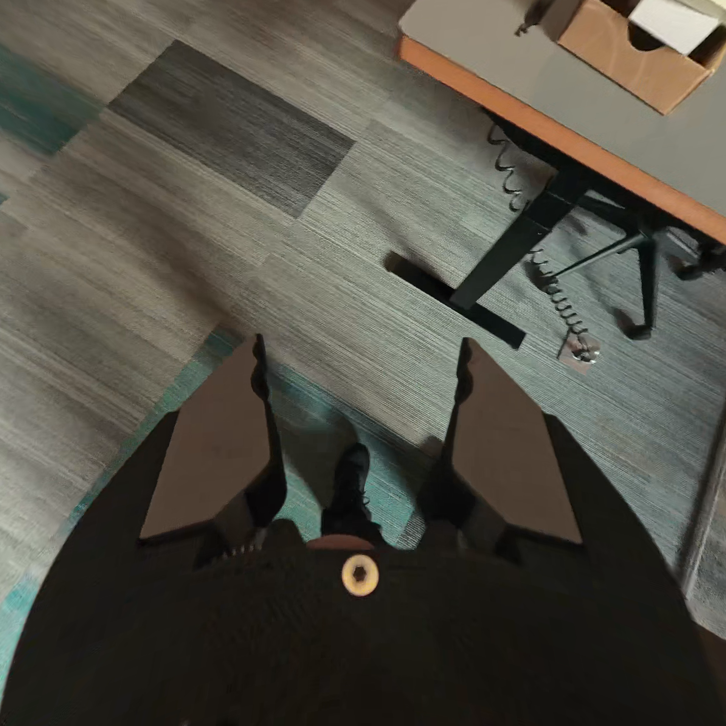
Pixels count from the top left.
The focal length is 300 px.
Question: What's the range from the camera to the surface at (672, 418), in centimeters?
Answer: 115.1 centimeters

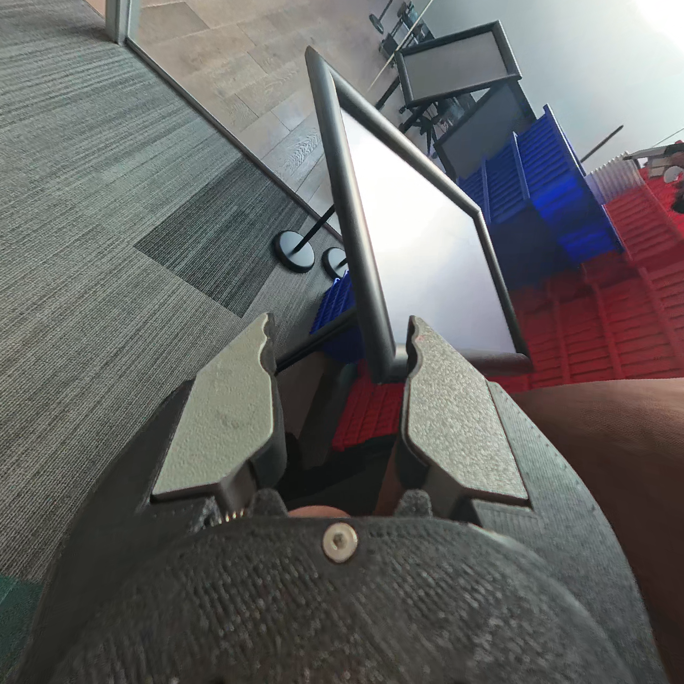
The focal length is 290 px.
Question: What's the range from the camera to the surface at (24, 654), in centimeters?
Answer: 4.2 centimeters

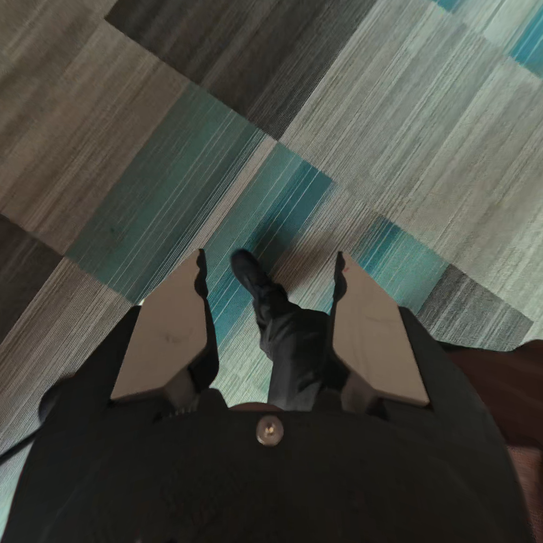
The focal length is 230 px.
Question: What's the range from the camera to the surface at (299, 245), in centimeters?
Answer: 98.7 centimeters

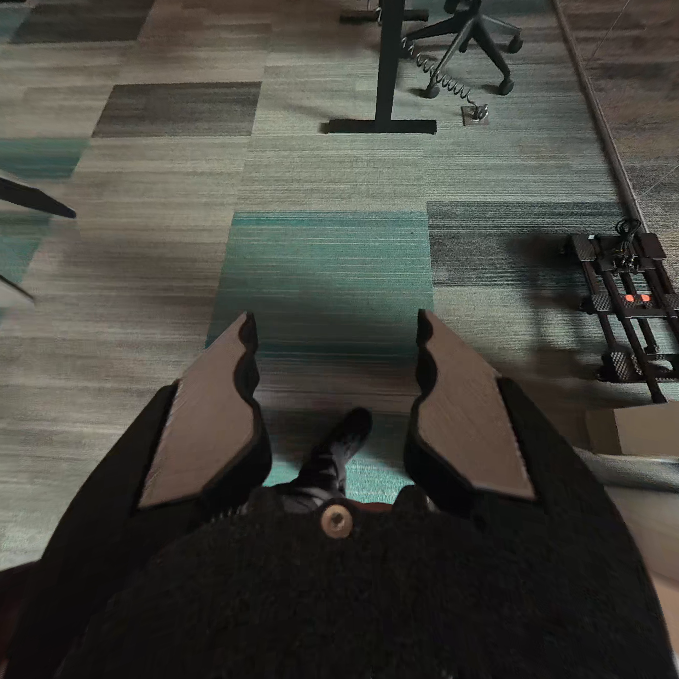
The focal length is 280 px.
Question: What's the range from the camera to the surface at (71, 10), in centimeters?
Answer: 204.9 centimeters

